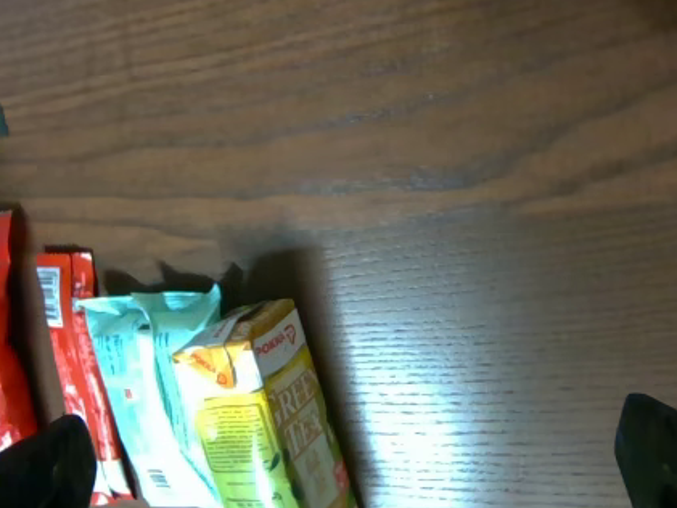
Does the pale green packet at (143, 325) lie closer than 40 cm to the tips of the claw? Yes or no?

Yes.

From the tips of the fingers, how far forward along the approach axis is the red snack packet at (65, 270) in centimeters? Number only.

18.0

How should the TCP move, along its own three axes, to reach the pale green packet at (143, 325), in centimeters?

left: 9.6; down: 6.3; forward: 14.4

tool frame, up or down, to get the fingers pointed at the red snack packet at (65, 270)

down

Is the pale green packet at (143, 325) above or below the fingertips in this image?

Above.

